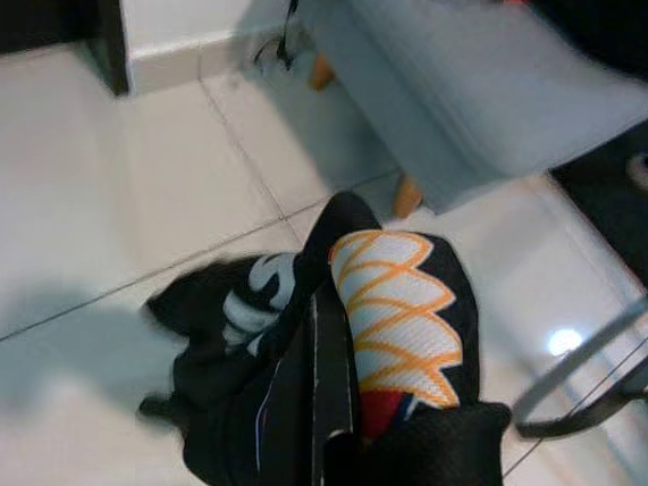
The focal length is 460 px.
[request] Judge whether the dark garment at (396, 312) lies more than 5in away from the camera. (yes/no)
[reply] No
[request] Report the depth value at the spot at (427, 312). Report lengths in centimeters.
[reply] About 7.8cm
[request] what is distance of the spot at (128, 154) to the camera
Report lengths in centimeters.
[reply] About 82.8cm
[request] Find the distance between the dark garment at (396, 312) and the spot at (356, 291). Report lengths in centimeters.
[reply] About 1.0cm
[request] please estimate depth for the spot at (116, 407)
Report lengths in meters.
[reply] About 0.670m
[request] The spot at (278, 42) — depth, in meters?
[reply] About 1.017m
